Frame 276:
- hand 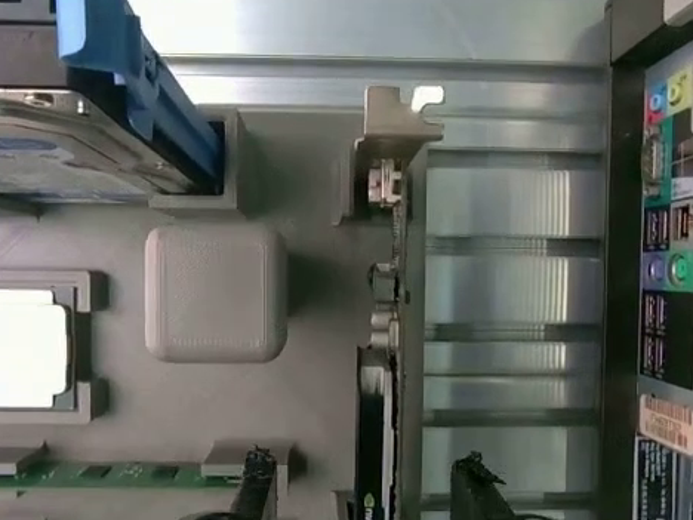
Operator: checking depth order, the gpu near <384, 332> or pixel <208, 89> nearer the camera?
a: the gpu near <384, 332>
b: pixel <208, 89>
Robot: a
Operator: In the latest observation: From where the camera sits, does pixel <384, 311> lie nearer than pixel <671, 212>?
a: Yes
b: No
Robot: a
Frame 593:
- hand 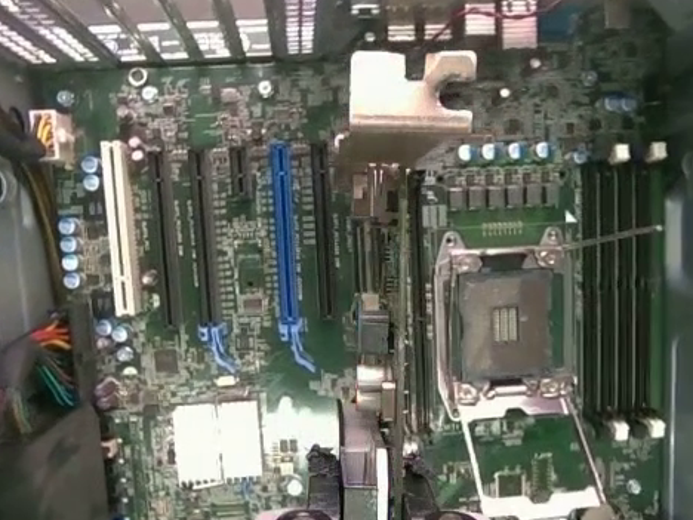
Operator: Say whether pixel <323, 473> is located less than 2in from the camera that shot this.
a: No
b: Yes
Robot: a
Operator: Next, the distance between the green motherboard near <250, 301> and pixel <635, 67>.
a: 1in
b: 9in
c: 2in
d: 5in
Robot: b
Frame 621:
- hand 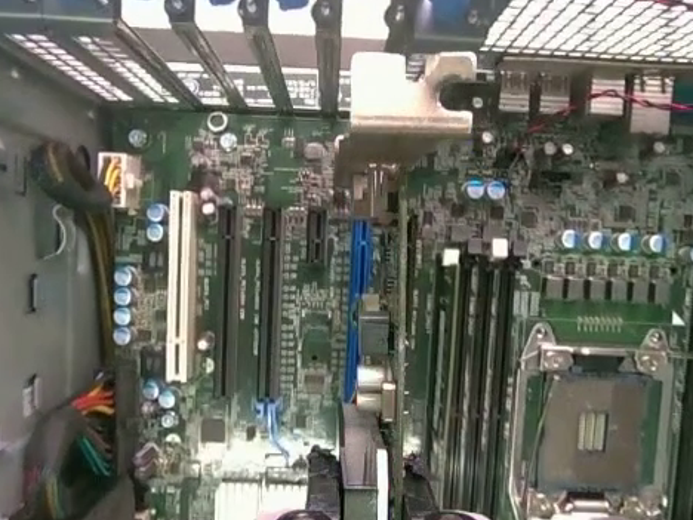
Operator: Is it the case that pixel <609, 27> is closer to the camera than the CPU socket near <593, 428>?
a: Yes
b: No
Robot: a
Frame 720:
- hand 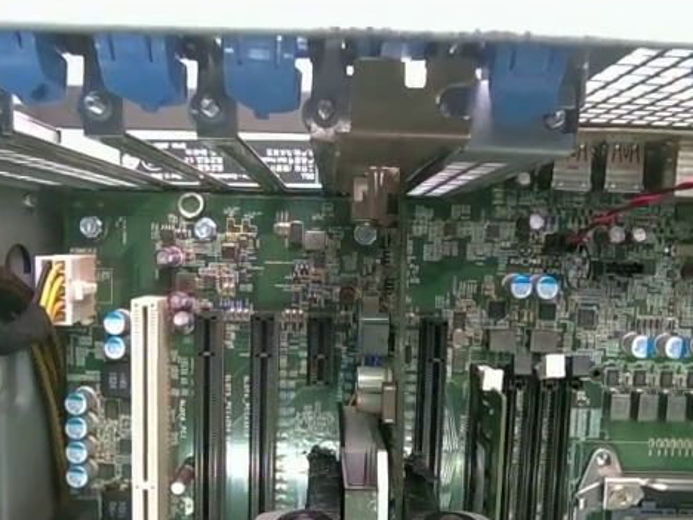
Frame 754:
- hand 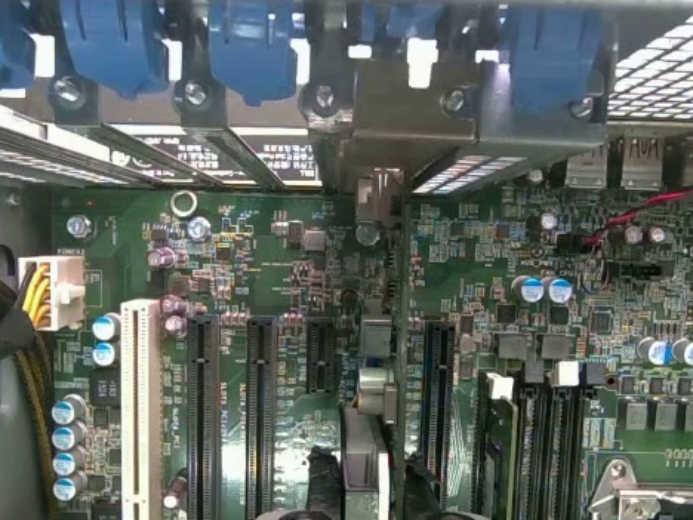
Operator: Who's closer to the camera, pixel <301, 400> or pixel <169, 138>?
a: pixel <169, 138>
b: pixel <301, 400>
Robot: a
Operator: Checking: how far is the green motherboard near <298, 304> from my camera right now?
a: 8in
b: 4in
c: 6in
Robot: a
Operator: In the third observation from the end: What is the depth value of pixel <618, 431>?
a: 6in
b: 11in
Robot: b
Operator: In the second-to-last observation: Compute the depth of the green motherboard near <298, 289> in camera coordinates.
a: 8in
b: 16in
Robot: a
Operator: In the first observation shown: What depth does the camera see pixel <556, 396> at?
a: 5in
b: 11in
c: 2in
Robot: b
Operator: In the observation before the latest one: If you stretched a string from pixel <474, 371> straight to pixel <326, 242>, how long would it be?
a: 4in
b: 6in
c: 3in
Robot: c
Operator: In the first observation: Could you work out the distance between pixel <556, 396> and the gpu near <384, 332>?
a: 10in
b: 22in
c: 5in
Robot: c
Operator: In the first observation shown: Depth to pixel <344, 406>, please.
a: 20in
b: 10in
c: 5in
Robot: b
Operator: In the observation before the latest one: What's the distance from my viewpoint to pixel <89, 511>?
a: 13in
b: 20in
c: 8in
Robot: c
